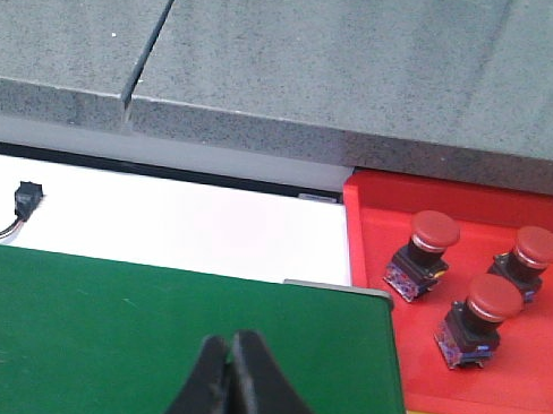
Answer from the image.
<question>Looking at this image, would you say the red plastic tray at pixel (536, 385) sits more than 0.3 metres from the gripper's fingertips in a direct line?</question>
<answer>Yes.</answer>
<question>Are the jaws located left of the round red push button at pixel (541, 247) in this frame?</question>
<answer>Yes.</answer>
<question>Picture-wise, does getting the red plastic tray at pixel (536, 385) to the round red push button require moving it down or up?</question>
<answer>up</answer>
